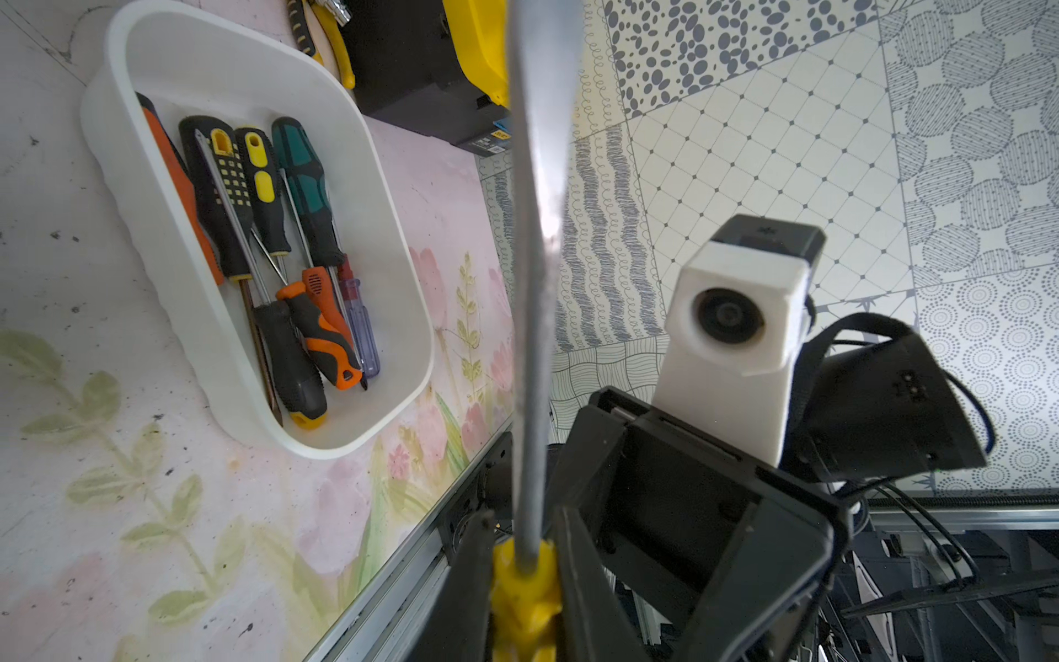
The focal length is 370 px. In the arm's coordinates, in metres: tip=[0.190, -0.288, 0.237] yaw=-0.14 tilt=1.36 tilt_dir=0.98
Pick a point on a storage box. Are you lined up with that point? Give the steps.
Storage box: at (182, 56)
Going straight down, the gripper lands at: (101, 562)
Error right in the image ≈ -0.099 m (measured parallel to the ground, though from here the point appears right of the landing spot)
Error up in the image ≈ 0.226 m
Image right, in the arm's axes = (cos(yaw), sin(yaw)) = (cos(-0.14), sin(-0.14)) = (0.990, -0.140)
Image up, in the arm's axes = (-sin(yaw), cos(yaw)) = (0.140, 0.990)
Move = error right × image right + error up × image up = -0.099 × (0.990, -0.140) + 0.226 × (0.140, 0.990) = (-0.066, 0.238) m
New position = tip + move = (0.190, -0.288) + (-0.066, 0.238) = (0.124, -0.050) m
Distance to move = √((-0.066)² + 0.238²) = 0.247 m
Lined up (within 0.02 m)? 0.247 ≥ 0.02, so no
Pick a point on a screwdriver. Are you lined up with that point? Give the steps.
Screwdriver: at (295, 375)
Going straight down, the gripper lands at: (101, 562)
Error right in the image ≈ 0.041 m
Error up in the image ≈ 0.105 m
Image right, in the arm's axes = (cos(yaw), sin(yaw)) = (cos(-0.14), sin(-0.14)) = (0.990, -0.140)
Image up, in the arm's axes = (-sin(yaw), cos(yaw)) = (0.140, 0.990)
Move = error right × image right + error up × image up = 0.041 × (0.990, -0.140) + 0.105 × (0.140, 0.990) = (0.055, 0.098) m
New position = tip + move = (0.190, -0.288) + (0.055, 0.098) = (0.245, -0.190) m
Distance to move = √(0.055² + 0.098²) = 0.112 m
Lined up (within 0.02 m)? 0.112 ≥ 0.02, so no
